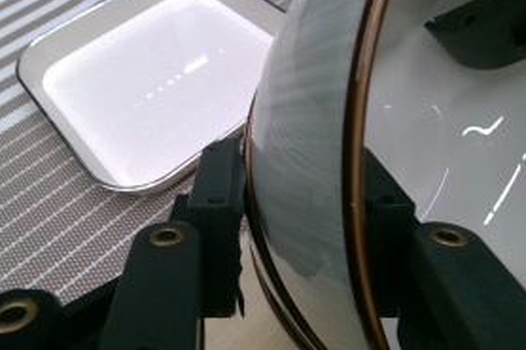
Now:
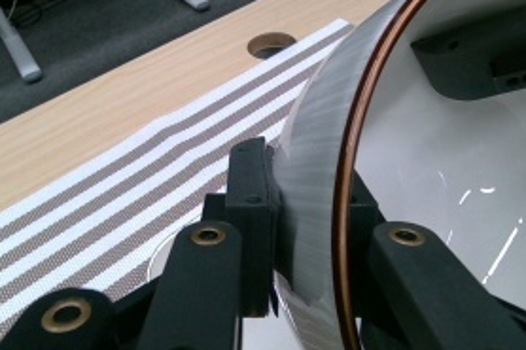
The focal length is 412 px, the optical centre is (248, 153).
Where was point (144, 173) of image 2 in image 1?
[38, 3]
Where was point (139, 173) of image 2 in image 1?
[33, 4]
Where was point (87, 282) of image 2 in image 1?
out of view
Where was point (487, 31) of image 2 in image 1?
moved
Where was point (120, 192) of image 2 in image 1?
[14, 19]
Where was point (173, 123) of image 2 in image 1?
out of view
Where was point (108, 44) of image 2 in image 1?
out of view
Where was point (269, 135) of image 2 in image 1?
out of view
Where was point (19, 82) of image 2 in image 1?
out of view
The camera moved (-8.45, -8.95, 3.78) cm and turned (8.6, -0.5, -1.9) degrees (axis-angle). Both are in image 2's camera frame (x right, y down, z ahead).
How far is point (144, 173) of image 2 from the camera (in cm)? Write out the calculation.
Same point in image 1: (38, 3)
Lens distortion: small
Corrected for the turn = (38, 3) rotated by (-8.6, 0.5, 1.9) degrees = (55, 64)
Parallax in y = 64 - 173 = -109 px
Pixels from centre = 64 - 153 = -89 px
Depth = (focal length × move down - pixels from centre × move ahead) / parallax = (412 × (-8.95) - (-89) × 3.78) / (-109) = (-3687.4 - (-336.42)) / (-109) = -3350.98 / (-109) = 30.7 cm
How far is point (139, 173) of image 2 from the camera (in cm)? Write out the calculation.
Same point in image 1: (33, 4)
Lens distortion: small
Corrected for the turn = (33, 4) rotated by (-8.6, 0.5, 1.9) degrees = (50, 65)
Parallax in y = 65 - 173 = -108 px
Pixels from centre = 65 - 153 = -88 px
Depth = (focal length × move down - pixels from centre × move ahead) / parallax = (412 × (-8.95) - (-88) × 3.78) / (-108) = (-3687.4 - (-332.64)) / (-108) = -3354.76 / (-108) = 31.1 cm
